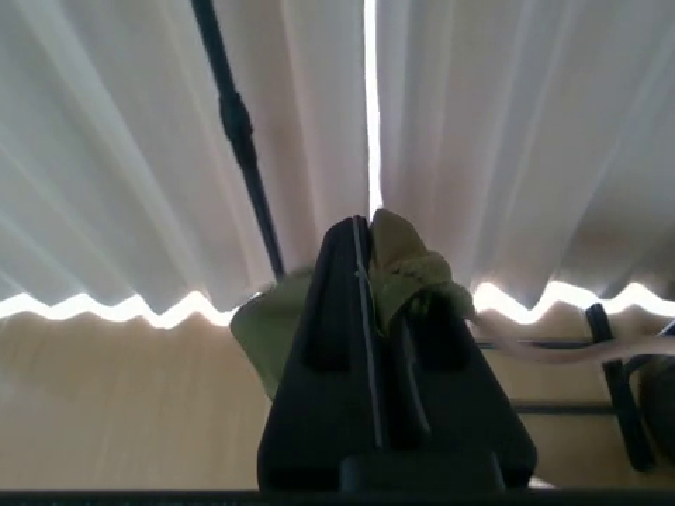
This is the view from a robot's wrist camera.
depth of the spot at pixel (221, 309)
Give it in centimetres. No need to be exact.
Approximately 131 cm.
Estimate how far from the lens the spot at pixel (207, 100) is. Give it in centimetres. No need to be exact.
I'd estimate 73 cm.
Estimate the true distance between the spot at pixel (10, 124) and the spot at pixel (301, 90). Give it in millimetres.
Estimated: 502 mm.
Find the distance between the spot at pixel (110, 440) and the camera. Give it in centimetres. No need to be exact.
About 117 cm.
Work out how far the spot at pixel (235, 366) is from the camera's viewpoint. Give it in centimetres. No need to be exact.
About 124 cm.
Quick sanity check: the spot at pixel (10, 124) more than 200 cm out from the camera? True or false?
False.
